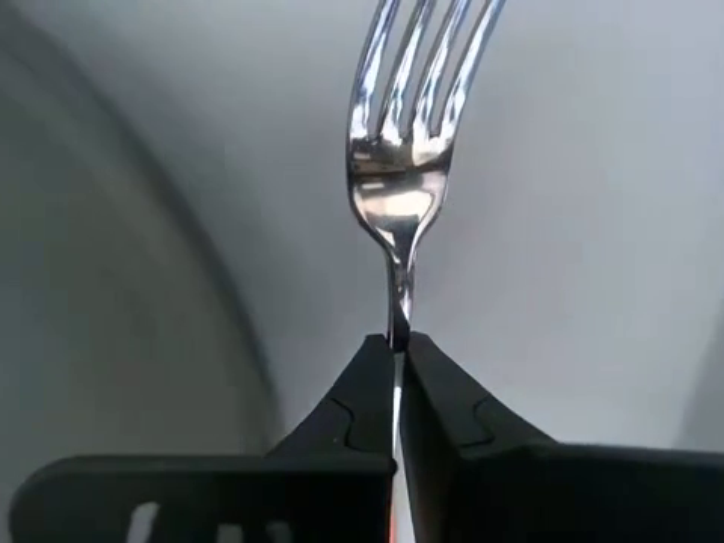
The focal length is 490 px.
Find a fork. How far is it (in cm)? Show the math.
Pixel: (398, 153)
Endpoints: (348, 147), (446, 175)
Size in the image = sqrt((446 - 348)**2 + (175 - 147)**2) = 102 px
Actual size ~ 2.1 cm
Depth = focal length * actual size / size in the image = 490 * 2.1 / 102 = 10.1 cm
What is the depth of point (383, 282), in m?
0.120
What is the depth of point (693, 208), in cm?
10.7
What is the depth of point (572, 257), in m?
0.115
